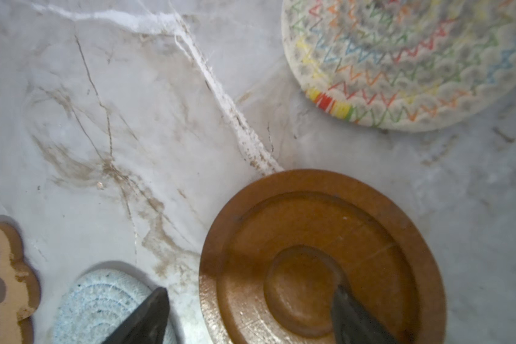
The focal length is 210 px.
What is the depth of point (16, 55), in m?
0.173
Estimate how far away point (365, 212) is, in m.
0.090
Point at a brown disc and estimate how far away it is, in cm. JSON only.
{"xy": [308, 232], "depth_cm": 9.7}
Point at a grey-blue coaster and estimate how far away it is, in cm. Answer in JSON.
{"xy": [105, 295], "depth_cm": 13.5}
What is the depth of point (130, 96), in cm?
13.9
